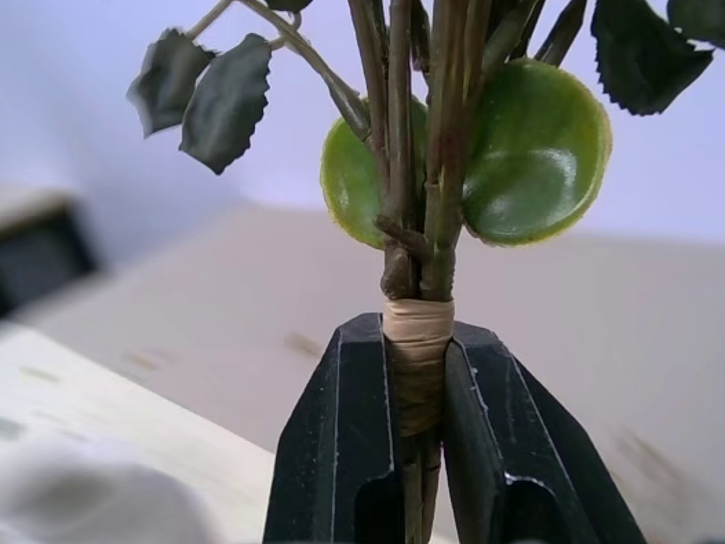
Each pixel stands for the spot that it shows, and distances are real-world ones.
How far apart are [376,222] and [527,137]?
0.093 ft

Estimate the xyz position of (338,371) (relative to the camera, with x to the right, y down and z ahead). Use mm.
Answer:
(-3, 14, 77)

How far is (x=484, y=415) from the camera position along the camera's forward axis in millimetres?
68

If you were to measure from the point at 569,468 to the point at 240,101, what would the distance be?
0.281ft

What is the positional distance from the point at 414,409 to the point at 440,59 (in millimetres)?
54

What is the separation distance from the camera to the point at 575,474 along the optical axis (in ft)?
0.201

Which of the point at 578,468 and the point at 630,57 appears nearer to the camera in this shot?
the point at 578,468

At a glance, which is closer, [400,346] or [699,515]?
[400,346]

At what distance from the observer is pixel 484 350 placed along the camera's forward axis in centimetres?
8.4

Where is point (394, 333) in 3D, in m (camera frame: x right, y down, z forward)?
(0.005, 0.010, 0.088)

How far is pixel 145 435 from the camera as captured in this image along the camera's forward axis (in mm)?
417

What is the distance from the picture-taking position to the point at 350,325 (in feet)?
0.300

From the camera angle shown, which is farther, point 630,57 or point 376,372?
point 630,57

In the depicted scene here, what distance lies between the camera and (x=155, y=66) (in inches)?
4.27

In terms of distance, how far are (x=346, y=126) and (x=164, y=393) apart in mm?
423

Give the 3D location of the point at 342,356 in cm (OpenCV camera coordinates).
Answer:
(-0.3, 1.3, 8.1)

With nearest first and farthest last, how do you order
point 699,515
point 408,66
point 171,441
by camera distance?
1. point 408,66
2. point 699,515
3. point 171,441

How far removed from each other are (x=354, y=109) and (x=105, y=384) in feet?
1.587

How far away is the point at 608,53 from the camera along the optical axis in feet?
0.337

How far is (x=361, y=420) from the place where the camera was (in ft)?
0.215

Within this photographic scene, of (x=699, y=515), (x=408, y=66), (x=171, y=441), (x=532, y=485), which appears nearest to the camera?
(x=532, y=485)

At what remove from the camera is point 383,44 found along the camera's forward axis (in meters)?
0.088

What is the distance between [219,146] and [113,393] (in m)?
0.443
